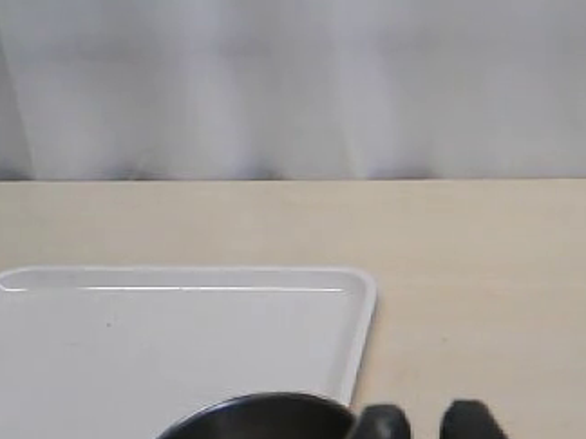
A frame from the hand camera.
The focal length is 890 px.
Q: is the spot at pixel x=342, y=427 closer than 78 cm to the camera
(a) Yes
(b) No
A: (a) Yes
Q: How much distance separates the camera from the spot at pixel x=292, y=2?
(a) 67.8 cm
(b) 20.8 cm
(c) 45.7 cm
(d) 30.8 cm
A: (a) 67.8 cm
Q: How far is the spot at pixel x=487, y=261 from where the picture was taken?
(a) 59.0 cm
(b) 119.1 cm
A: (a) 59.0 cm
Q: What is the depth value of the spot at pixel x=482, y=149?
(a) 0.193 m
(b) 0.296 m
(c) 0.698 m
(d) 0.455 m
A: (c) 0.698 m
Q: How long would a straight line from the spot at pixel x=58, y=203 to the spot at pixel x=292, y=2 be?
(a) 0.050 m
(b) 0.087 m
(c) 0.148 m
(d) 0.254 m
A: (d) 0.254 m
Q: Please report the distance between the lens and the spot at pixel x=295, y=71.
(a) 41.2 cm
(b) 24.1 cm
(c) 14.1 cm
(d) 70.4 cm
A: (d) 70.4 cm
